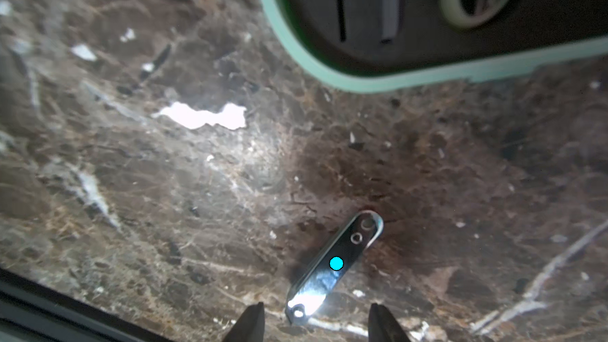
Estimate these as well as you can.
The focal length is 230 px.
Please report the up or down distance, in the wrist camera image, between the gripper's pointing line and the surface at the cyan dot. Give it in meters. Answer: 0.018m up
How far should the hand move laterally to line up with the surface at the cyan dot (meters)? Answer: 0.008m to the right
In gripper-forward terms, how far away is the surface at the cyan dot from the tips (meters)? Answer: 0.008m
